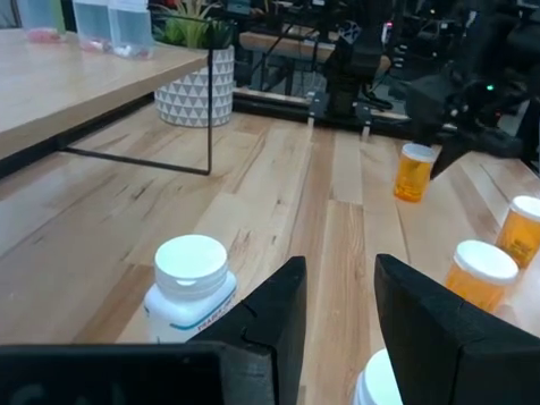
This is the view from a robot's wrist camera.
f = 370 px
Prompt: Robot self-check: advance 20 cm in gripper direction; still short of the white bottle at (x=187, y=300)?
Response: No

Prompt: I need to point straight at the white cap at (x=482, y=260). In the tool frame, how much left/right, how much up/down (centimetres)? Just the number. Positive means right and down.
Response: 11.9, 7.3

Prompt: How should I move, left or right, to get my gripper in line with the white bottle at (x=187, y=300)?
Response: left

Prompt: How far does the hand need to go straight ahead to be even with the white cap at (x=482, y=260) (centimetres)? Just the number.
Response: 14.4

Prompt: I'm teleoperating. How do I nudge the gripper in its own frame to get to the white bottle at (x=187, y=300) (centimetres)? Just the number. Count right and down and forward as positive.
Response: -7.4, 5.7, 7.0

